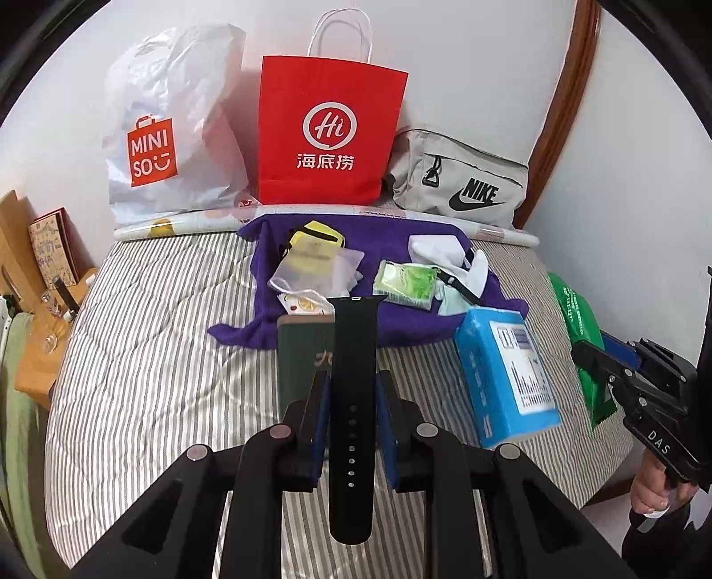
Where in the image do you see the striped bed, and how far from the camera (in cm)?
(156, 379), 22.8 cm

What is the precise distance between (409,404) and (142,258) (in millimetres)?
426

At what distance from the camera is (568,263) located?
566 mm

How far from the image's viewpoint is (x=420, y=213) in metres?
0.459

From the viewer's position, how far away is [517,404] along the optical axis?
0.219 m

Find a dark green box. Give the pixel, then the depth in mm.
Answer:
(303, 370), 207 mm

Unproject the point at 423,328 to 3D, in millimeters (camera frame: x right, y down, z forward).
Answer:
(80, 21, 297)

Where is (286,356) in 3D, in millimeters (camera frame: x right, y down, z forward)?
(-52, 38, 213)

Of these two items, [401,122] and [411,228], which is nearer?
[411,228]

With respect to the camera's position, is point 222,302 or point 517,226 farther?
point 517,226

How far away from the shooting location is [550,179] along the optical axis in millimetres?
564

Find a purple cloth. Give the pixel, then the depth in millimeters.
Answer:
(383, 236), 425 millimeters

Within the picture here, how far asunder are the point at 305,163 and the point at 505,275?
0.414 meters

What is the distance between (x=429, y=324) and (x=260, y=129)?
37.5cm

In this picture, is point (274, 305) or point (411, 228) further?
point (411, 228)

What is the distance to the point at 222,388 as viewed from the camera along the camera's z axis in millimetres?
243

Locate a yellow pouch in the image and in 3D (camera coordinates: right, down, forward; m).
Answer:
[323,229], at (-0.040, -0.114, 0.378)

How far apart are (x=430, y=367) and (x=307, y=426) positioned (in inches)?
9.80

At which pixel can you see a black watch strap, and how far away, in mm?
(354, 356), 124 mm

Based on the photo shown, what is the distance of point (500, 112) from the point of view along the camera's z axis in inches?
18.34

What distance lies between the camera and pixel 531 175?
0.593 meters

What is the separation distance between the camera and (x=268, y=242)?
0.339 metres

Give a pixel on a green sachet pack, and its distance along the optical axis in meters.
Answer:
(407,281), 0.331 meters
